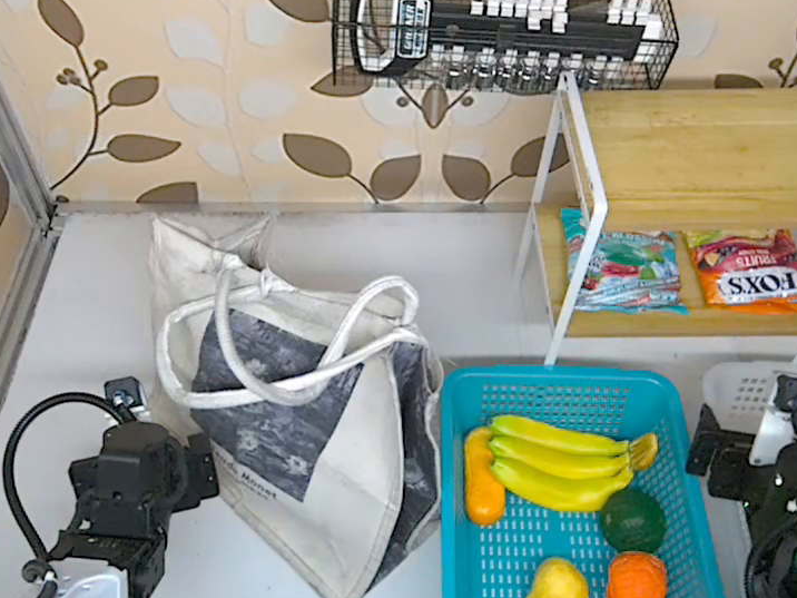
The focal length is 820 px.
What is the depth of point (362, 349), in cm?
77.7
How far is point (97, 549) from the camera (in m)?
0.653
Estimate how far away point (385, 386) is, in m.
0.756
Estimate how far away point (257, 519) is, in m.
0.920
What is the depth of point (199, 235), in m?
0.814
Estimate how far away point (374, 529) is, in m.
0.820
